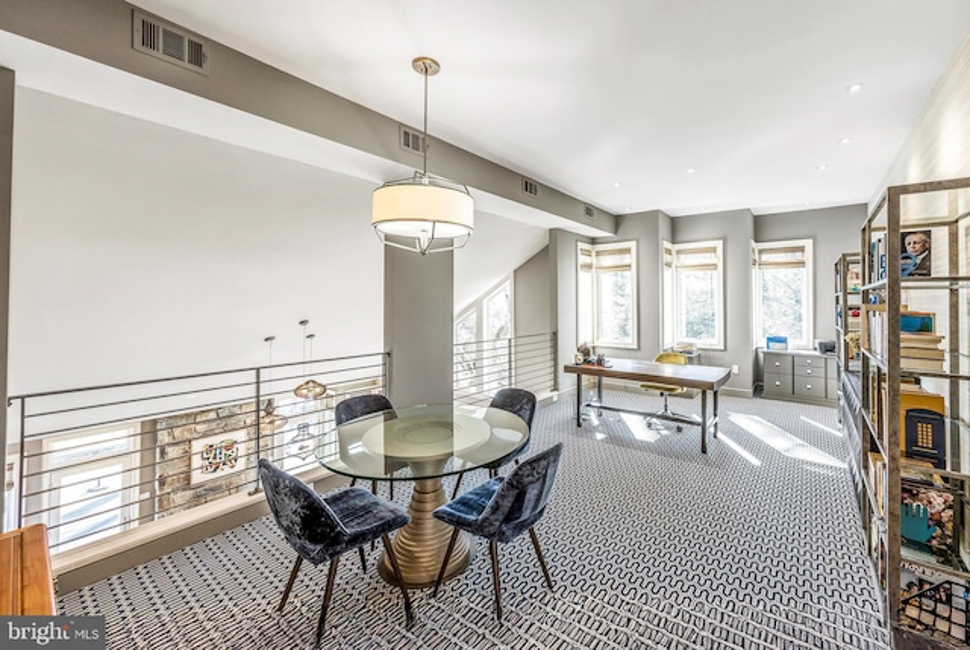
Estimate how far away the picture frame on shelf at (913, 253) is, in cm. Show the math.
Edges: (915, 231), (915, 276)
Physical size ≈ 19.4 cm
Apparent size = 276 - 231 = 45 px
Focal length ≈ 430 px
Depth = focal length · physical size / apparent size = 430 · 19.4 / 45 = 185.4 cm
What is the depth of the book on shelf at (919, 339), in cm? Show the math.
Edges: (899, 339), (943, 340)
Physical size ≈ 18.6 cm
Apparent size = √((943 - 899)² + (340 - 339)²) = 44 px
Depth = focal length · physical size / apparent size = 430 · 18.6 / 44 = 181.8 cm
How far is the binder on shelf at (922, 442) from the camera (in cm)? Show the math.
Edges: (934, 411), (934, 466)
Physical size ≈ 22.8 cm
Apparent size = 466 - 411 = 55 px
Depth = focal length · physical size / apparent size = 430 · 22.8 / 55 = 178.3 cm
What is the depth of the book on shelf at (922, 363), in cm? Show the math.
Edges: (900, 363), (943, 366)
Physical size ≈ 18.3 cm
Apparent size = √((943 - 900)² + (366 - 363)²) = 43 px
Depth = focal length · physical size / apparent size = 430 · 18.3 / 43 = 183.0 cm
